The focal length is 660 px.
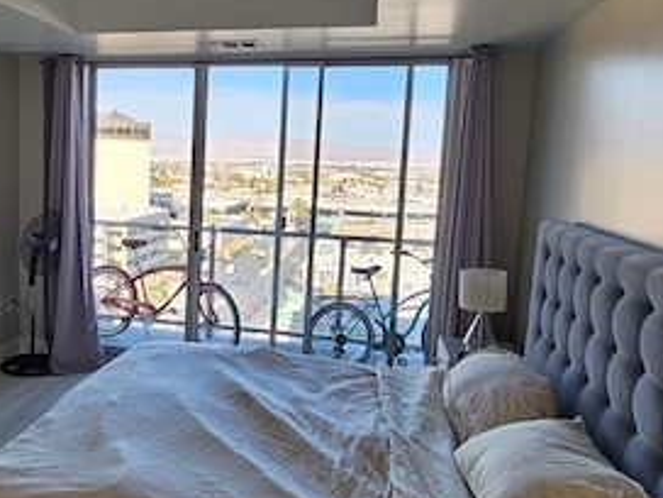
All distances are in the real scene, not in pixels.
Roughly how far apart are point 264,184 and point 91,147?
1.40m

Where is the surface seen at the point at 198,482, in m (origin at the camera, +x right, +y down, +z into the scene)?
(-0.42, 0.72, 2.04)

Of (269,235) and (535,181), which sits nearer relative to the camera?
(535,181)

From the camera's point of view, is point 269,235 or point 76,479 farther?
point 269,235

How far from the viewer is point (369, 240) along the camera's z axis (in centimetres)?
518

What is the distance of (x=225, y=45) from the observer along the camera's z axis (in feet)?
14.2

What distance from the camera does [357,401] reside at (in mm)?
2990

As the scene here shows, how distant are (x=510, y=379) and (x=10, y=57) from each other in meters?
4.09

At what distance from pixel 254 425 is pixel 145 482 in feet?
2.15

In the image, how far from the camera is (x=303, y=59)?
16.0 ft

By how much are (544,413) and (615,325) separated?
454 mm

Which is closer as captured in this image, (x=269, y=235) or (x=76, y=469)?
(x=76, y=469)

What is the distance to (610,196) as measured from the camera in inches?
117

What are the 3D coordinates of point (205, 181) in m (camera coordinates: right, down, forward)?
(-1.01, -0.53, 5.09)

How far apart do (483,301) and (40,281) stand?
328 centimetres

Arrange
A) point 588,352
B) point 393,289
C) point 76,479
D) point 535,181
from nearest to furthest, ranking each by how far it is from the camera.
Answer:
point 76,479 → point 588,352 → point 535,181 → point 393,289

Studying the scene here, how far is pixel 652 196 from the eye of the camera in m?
2.54

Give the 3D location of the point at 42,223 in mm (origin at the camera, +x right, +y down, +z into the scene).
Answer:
(-2244, -197, 4732)

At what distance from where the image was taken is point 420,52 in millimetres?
4761

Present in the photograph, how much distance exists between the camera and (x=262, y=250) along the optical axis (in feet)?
17.3

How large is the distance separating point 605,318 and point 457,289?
2.11m

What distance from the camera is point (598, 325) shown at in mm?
2619

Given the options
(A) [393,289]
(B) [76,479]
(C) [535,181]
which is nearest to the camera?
(B) [76,479]
